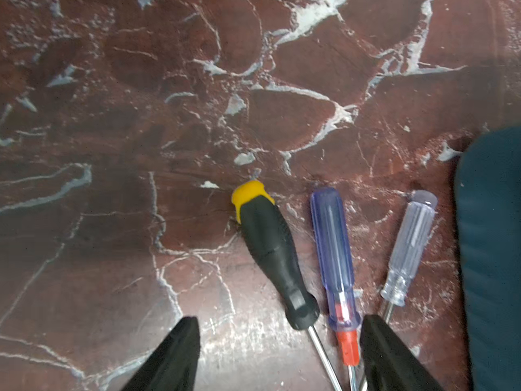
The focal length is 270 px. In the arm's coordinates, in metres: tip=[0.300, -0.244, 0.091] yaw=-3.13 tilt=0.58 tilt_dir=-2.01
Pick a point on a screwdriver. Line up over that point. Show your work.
Screwdriver: at (265, 230)
Going straight down, the gripper lands at: (246, 265)
Error right in the picture ~ 0.006 m
Error up in the picture ~ 0.024 m
Picture right, in the arm's axes = (cos(yaw), sin(yaw)) = (cos(-3.13), sin(-3.13)) = (-1.000, -0.012)
Picture up, in the arm's axes = (-sin(yaw), cos(yaw)) = (0.012, -1.000)
Move = error right * picture right + error up * picture up = 0.006 * (-1.000, -0.012) + 0.024 * (0.012, -1.000) = (-0.006, -0.024) m
New position = tip + move = (0.300, -0.244) + (-0.006, -0.024) = (0.294, -0.268) m
Distance to move = sqrt((-0.006)**2 + (-0.024)**2) = 0.025 m
Already lined up (within 0.02 m)? 0.025 >= 0.02, so no
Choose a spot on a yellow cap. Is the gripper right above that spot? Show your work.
Yellow cap: at (252, 190)
Going straight down, the gripper lands at: (246, 265)
Error right in the picture ~ 0.000 m
Error up in the picture ~ 0.044 m
Picture right, in the arm's axes = (cos(yaw), sin(yaw)) = (cos(-3.13), sin(-3.13)) = (-1.000, -0.012)
Picture up, in the arm's axes = (-sin(yaw), cos(yaw)) = (0.012, -1.000)
Move = error right * picture right + error up * picture up = 0.000 * (-1.000, -0.012) + 0.044 * (0.012, -1.000) = (0.001, -0.044) m
New position = tip + move = (0.300, -0.244) + (0.001, -0.044) = (0.301, -0.288) m
Distance to move = sqrt(0.001**2 + (-0.044)**2) = 0.044 m
Lined up (within 0.02 m)? 0.044 >= 0.02, so no
